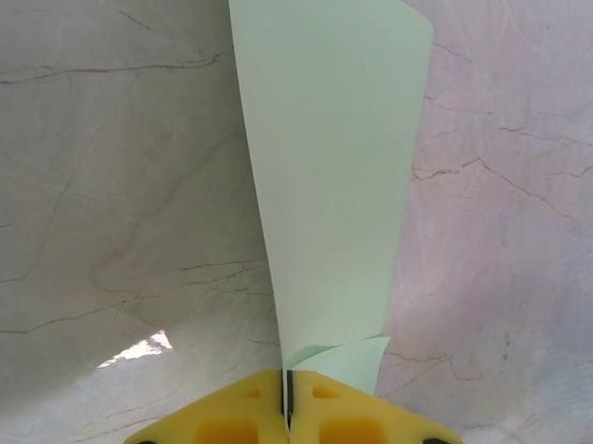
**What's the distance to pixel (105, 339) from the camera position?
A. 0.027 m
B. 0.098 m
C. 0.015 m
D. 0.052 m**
B

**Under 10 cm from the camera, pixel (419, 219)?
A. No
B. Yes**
A

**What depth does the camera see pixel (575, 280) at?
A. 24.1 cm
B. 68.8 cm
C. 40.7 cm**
A

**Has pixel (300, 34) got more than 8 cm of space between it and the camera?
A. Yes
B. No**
A

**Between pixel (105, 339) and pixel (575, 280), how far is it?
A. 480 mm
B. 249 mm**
B

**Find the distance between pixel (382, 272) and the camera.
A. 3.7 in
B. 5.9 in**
B

